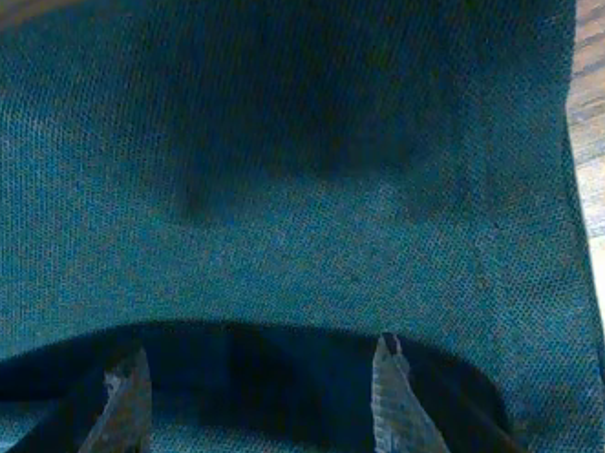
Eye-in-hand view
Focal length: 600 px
Query: How far are the fingers' ends from the black fabric located at 253,145 (cm)? Return JSON.
Result: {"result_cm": 4.7}
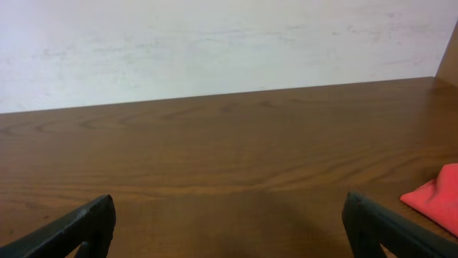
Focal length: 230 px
Query: How far are the fingers' ends from the cloth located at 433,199 (cm)? Return JSON.
Result: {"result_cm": 29.2}
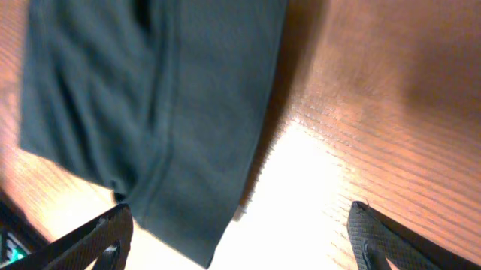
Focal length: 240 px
Query: How far are the fingers' ends from the black fabric located at 149,70 (cm)? Return JSON.
Result: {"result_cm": 14.9}
